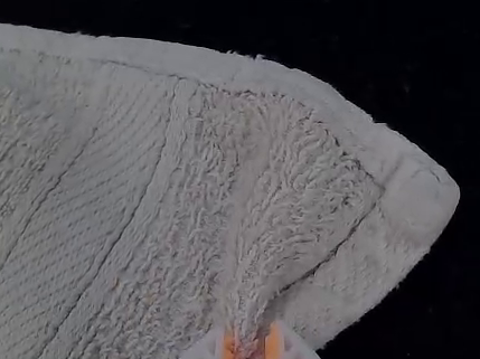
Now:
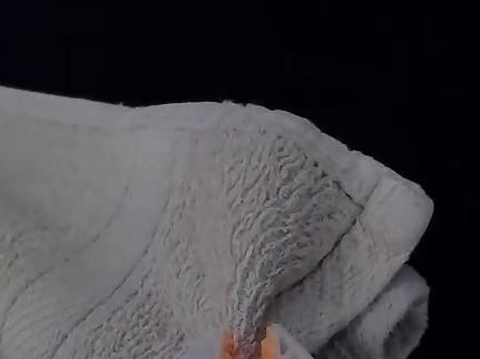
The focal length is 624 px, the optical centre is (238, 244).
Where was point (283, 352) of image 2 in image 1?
moved
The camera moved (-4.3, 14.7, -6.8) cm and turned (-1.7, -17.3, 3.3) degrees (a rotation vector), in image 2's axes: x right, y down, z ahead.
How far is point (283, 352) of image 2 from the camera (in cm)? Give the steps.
Match in image 1: it moved, so can't triangulate
Depth ≈ 11.3 cm
